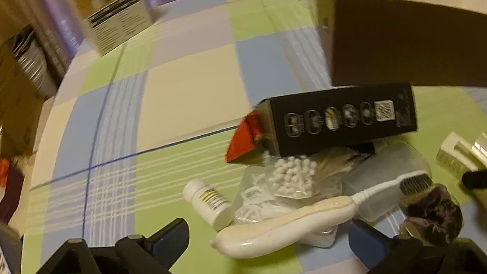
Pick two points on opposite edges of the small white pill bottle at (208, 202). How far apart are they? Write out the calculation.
Actual size ≈ 2.7 cm
Edge pixels: (198, 215), (218, 191)
Size in the image = √((218 - 198)² + (215 - 191)²) = 31 px
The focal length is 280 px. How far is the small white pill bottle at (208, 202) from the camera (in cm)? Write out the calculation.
Distance = focal length · actual size / size in the image = 280 · 2.7 / 31 = 24.4 cm
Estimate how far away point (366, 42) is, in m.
0.271
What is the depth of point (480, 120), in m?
0.275
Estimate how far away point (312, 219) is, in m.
0.186
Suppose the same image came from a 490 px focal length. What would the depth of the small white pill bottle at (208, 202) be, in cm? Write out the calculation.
Distance = focal length · actual size / size in the image = 490 · 2.7 / 31 = 42.7 cm
